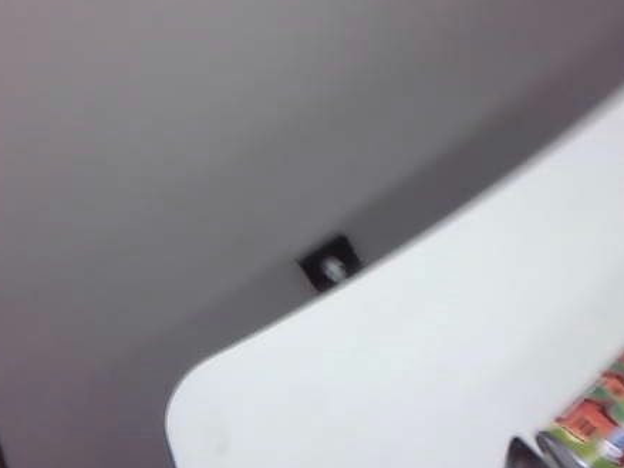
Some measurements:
[INFO] measured depth of the small black fitting: 104 centimetres
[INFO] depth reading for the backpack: no backpack in view
[INFO] d(the spot at (520,399), the spot at (394,226)): 63 centimetres
